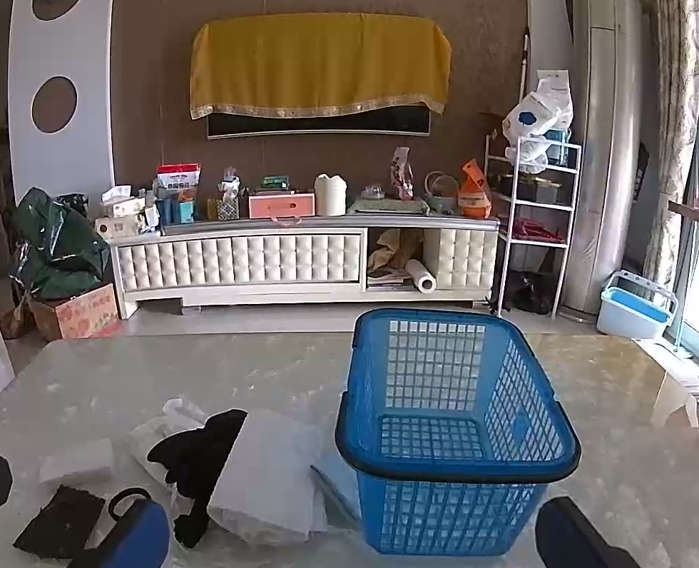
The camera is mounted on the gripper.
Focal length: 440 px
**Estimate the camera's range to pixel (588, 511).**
About 34.2 centimeters

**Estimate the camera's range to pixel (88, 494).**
About 36.1 centimeters

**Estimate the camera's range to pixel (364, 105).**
About 186.9 centimeters

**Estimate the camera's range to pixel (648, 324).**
About 155.6 centimeters

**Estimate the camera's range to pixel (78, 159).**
About 186.3 centimeters

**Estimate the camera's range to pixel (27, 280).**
About 152.3 centimeters

